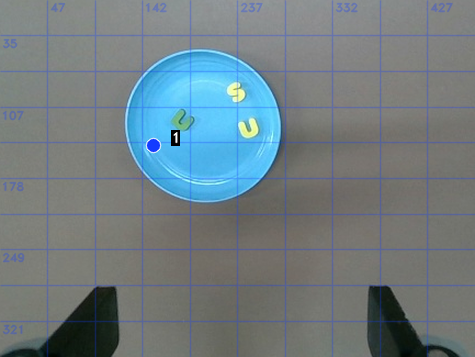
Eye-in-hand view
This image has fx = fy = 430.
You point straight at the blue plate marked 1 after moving 14.5 cm to the left and 1.3 cm up.
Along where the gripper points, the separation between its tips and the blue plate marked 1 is 39.5 cm.
